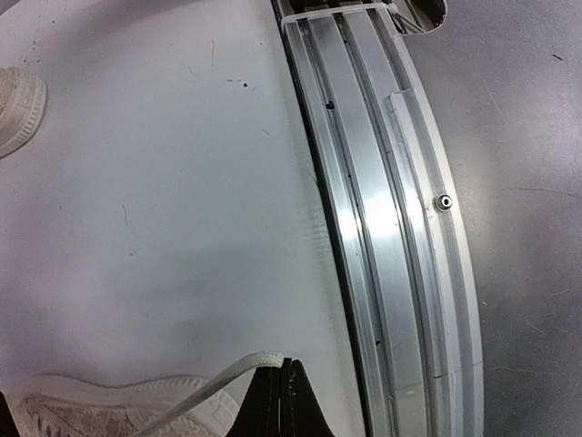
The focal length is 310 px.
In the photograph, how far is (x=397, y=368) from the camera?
18.6cm

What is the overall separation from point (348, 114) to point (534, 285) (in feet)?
0.64

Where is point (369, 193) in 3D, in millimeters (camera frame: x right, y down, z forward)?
(58, -13, 201)

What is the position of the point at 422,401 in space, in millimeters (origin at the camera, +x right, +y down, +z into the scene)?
(101, 137, 181)

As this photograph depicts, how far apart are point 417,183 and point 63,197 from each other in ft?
0.95

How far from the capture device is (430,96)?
0.20 m

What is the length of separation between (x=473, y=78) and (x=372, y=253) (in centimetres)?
16.6

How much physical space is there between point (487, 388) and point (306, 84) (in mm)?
272

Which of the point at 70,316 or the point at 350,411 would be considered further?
the point at 70,316

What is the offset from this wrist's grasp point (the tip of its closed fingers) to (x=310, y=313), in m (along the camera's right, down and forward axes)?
(0.018, 0.017, 0.111)

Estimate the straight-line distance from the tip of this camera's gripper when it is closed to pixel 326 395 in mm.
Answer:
135

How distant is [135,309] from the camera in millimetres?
212

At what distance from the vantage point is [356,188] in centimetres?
20.2

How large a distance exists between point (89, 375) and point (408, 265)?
27.5cm

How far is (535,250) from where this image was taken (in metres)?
0.18

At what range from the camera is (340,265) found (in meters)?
0.21

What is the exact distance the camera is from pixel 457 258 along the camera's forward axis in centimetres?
19.0

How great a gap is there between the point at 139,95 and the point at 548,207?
1.158 ft

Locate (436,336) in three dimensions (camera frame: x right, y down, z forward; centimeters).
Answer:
(10.7, 8.6, 18.6)

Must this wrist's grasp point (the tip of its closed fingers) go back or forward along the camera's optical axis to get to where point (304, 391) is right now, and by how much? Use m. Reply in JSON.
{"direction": "back", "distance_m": 0.022}

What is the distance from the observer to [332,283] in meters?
0.21

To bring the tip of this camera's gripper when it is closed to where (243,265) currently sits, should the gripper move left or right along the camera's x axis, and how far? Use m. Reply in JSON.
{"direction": "left", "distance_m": 0.028}

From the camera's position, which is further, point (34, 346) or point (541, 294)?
point (34, 346)

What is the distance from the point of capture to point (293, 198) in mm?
215
